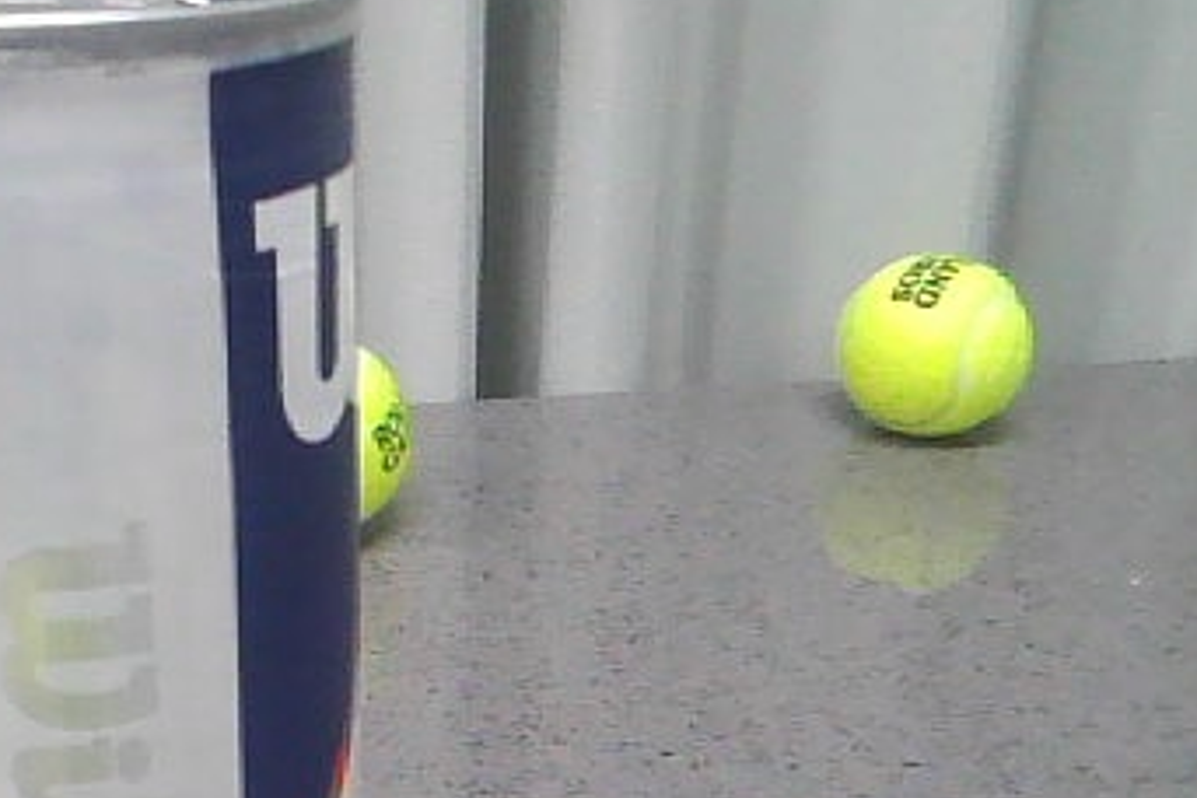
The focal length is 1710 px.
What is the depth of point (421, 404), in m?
0.680
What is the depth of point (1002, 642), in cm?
49.3
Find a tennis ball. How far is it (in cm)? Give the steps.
Pixel: (939, 337)
Opposite edges: (934, 257), (934, 435)
Span in pixels = 435 - 257 = 178 px
True span: about 6.3 cm
Distance from the camera = focal length * true span / span in pixels = 1710 * 6.3 / 178 = 60.5 cm
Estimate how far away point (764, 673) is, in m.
0.478
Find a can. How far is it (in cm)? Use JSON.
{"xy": [29, 180], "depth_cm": 16.8}
